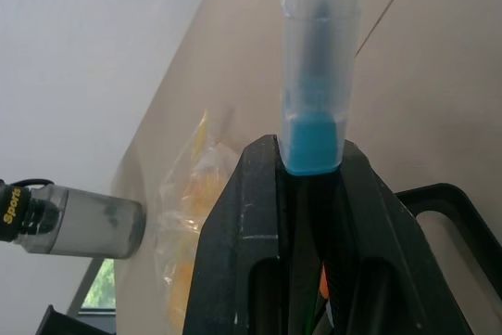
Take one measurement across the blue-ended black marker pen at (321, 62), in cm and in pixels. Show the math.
Real size ≈ 1.2 cm
Endpoints: (283, 62), (352, 62)
Apparent size = 352 - 283 = 69 px
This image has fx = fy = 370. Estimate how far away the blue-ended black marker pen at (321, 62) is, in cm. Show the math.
Depth = focal length * real size / apparent size = 370 * 1.2 / 69 = 6.4 cm
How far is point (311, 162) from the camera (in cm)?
6.9
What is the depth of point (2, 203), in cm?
39.8
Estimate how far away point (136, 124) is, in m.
0.698
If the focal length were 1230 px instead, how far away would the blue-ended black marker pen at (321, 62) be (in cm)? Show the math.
Depth = focal length * real size / apparent size = 1230 * 1.2 / 69 = 21.4 cm
